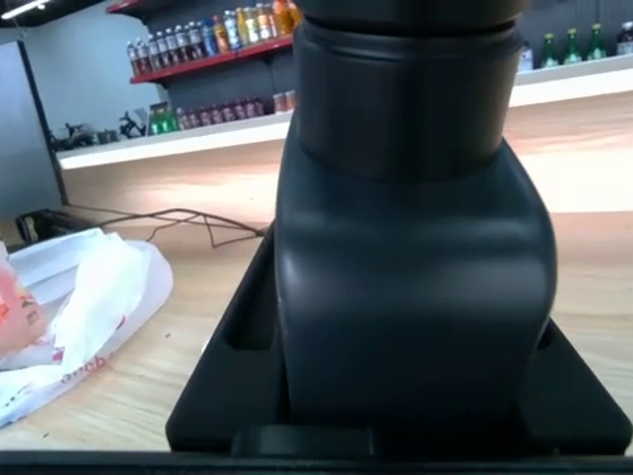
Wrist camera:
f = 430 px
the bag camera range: 43.5 cm
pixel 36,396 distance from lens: 40.0 cm
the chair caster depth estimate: Not in the image
